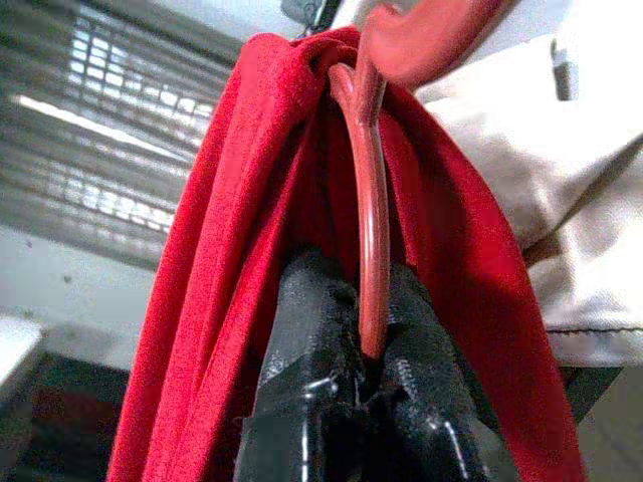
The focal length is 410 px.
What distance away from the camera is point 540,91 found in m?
0.171

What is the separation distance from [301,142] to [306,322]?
1.73 inches

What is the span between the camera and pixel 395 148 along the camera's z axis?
102 millimetres

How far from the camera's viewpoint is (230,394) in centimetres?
8.0

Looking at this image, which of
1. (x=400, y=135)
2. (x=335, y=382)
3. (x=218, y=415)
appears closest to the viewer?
(x=335, y=382)

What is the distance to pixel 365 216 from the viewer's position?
0.219 ft

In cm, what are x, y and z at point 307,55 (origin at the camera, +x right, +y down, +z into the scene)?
(-0.4, -4.1, 9.0)

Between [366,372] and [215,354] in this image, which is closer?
[366,372]

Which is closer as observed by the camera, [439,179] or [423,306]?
[423,306]

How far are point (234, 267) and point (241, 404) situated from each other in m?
0.029

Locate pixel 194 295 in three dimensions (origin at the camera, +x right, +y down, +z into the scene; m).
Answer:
(-0.035, 0.015, 0.107)

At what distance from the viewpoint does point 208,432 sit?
7.9 cm

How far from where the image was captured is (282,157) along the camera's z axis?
91 mm

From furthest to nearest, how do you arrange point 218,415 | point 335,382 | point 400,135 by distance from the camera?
point 400,135
point 218,415
point 335,382

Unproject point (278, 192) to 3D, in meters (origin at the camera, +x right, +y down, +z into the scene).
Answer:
(-0.010, -0.010, 0.090)

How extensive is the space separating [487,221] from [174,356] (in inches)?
3.75

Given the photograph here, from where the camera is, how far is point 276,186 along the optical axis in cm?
9.1

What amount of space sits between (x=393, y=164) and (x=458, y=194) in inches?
0.88

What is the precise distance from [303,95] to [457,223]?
5.4 cm

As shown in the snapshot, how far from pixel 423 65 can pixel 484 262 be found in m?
0.074

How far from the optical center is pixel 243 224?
0.292 feet

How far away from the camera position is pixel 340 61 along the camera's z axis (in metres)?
0.092
